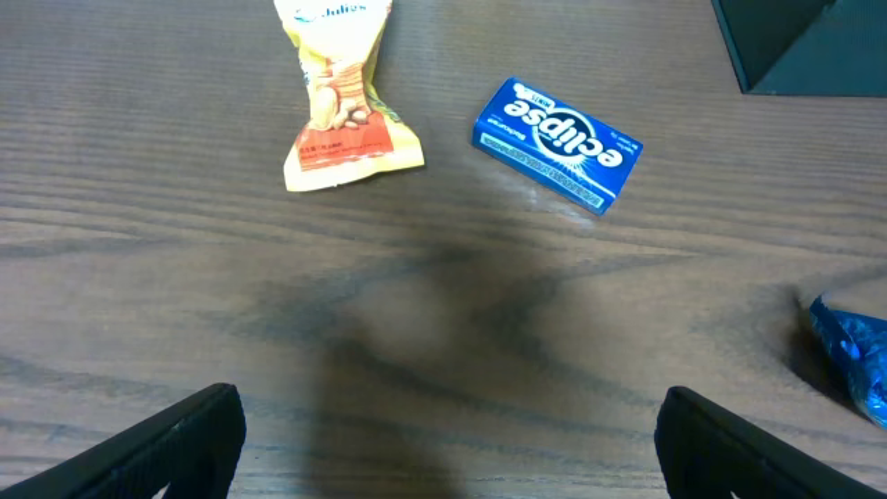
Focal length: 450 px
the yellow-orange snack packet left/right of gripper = Left.
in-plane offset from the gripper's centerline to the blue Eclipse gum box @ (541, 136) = 4.5 centimetres to the right and 2.6 centimetres up.
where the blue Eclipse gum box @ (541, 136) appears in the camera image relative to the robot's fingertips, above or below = Above.
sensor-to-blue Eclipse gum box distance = 21.6 centimetres.
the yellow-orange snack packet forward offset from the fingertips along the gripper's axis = 14.1 centimetres.
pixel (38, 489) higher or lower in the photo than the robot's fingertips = Lower.
